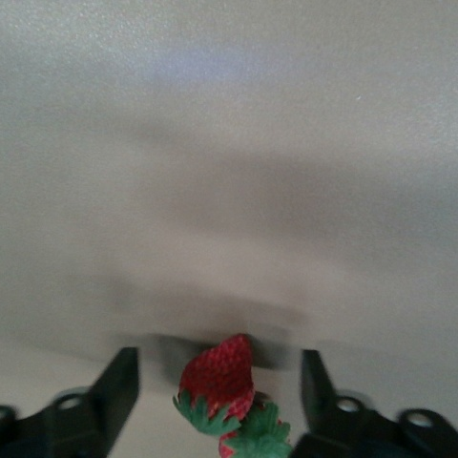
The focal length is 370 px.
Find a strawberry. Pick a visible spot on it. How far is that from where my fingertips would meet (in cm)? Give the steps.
Where the fingertips would meet: pixel (222, 364), depth ~ 16.4 cm
Strawberry: pixel (216, 386), depth ~ 14.3 cm
Forward = object depth - fingertip depth = 14.3 - 16.4 = -2.1 cm
Right of the fingertips ~ -0.1 cm
Down from the fingertips ~ 0.1 cm
Straight-line distance = sqrt(forward**2 + right**2 + down**2) = sqrt((-2.1)**2 + (-0.1)**2 + 0.1**2) = 2.1 cm
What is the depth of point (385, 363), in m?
0.159
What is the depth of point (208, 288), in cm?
15.2
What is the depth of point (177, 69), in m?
0.125
